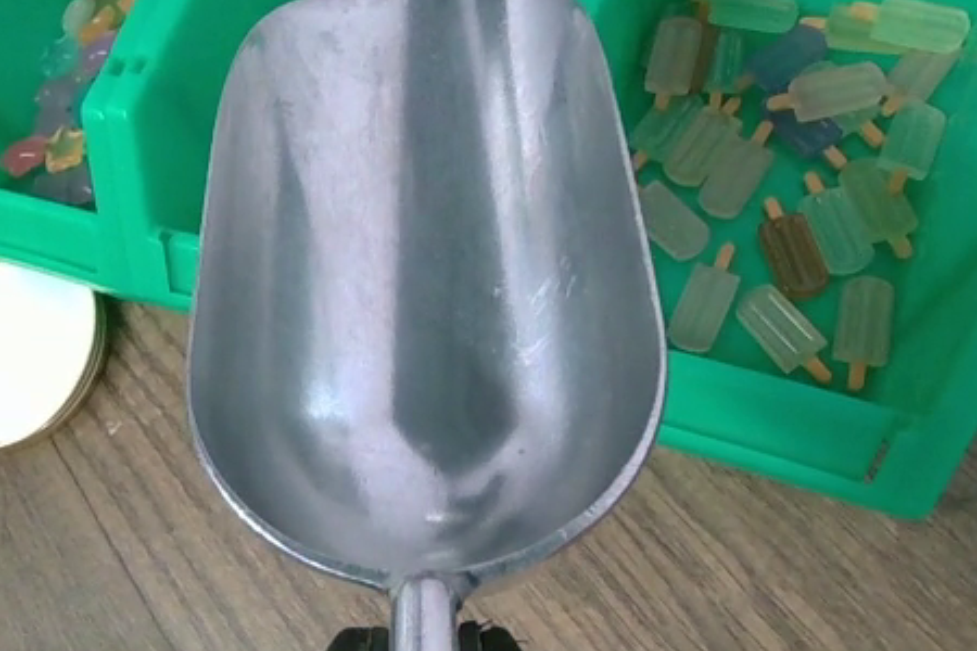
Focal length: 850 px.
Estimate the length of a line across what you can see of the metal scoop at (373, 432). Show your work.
Real size ≈ 5.5 cm
Edges: (194, 432), (654, 432)
Apparent size = 654 − 194 = 460 px
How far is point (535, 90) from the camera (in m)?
0.129
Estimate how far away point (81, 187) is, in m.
0.339
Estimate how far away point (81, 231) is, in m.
0.284
